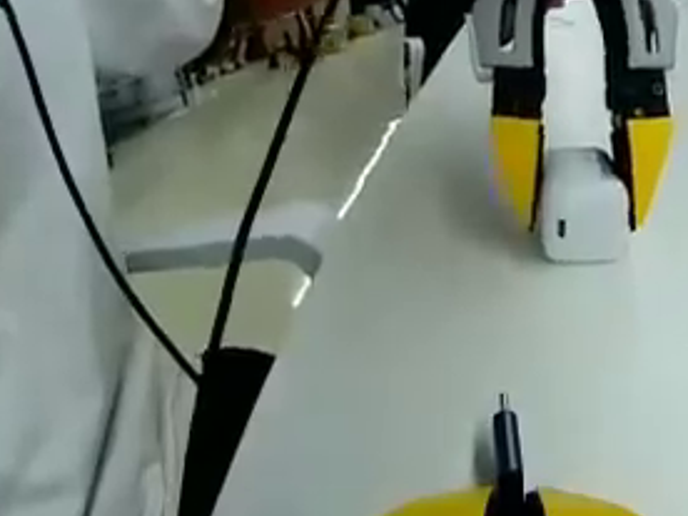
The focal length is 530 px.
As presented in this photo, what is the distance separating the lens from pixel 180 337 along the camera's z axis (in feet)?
1.42

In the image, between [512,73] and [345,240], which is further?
[345,240]

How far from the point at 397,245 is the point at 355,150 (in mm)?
2311

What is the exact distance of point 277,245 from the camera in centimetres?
47.1

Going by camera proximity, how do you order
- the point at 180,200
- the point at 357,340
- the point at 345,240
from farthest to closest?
the point at 180,200 → the point at 345,240 → the point at 357,340

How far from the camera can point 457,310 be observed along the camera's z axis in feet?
0.66

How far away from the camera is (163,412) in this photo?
34.5cm

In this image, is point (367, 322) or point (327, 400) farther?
point (367, 322)

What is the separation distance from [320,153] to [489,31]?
242.3 centimetres

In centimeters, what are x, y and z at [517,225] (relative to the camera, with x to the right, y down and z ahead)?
(8.4, -1.6, 24.5)

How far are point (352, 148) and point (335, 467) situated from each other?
2.46 metres

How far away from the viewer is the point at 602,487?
0.393ft

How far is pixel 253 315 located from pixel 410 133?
19.3cm

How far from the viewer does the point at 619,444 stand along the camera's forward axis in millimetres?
129

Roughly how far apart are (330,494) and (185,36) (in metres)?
0.34

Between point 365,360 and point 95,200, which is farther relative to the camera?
point 95,200

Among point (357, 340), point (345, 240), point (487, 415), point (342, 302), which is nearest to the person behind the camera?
point (487, 415)

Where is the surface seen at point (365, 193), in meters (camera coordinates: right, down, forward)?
(0.012, -0.038, 0.313)

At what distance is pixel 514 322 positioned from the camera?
0.19 metres

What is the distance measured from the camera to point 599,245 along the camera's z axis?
0.658 ft

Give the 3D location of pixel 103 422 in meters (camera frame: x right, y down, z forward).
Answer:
(-0.150, 0.093, 0.281)

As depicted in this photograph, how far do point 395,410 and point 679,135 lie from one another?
292 millimetres

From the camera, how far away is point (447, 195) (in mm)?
288
